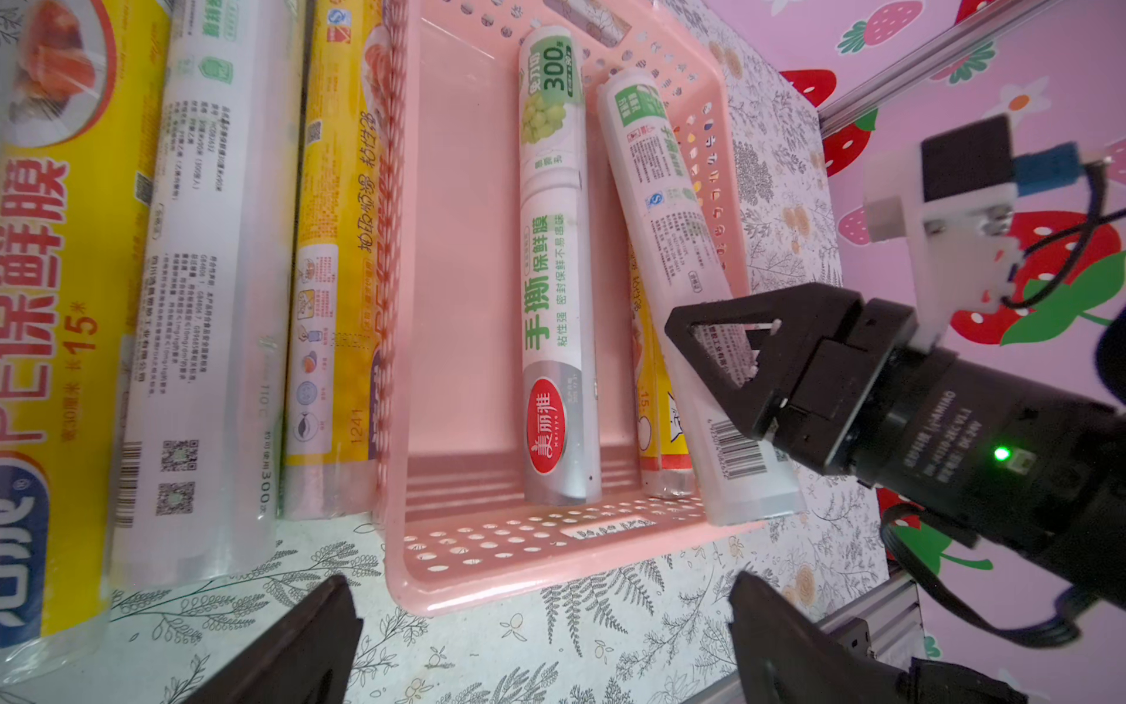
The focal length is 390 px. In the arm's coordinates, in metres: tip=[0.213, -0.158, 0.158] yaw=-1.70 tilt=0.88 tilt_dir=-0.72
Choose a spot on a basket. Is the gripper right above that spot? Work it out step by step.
Basket: at (549, 567)
Going straight down, the gripper lands at: (401, 516)
Offset right in the image ≈ 0.043 m
Offset up in the image ≈ -0.016 m
Image right, in the arm's axes = (cos(yaw), sin(yaw)) = (cos(-1.70), sin(-1.70)) = (-0.129, -0.992)
Image up, in the arm's axes = (-sin(yaw), cos(yaw)) = (0.992, -0.129)
Move = offset right * image right + offset up * image up = 0.043 * (-0.129, -0.992) + (-0.016) * (0.992, -0.129) = (-0.021, -0.041) m
Goal = tip + move = (0.213, -0.158) + (-0.021, -0.041) = (0.192, -0.199) m
Length of the move = sqrt((-0.021)^2 + (-0.041)^2) = 0.046 m
Lined up (within 0.02 m)? 0.046 >= 0.02, so no
